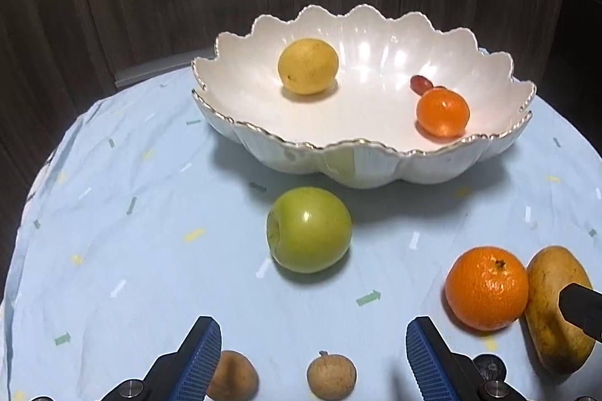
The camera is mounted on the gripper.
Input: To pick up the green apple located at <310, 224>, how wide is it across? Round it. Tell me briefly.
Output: Maybe 5 cm.
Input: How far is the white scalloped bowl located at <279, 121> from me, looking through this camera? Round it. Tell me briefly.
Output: I'd say 29 cm.
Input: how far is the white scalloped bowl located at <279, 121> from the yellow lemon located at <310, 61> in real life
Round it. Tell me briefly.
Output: About 6 cm apart.
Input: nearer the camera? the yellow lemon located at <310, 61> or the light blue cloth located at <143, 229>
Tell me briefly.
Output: It's the light blue cloth.
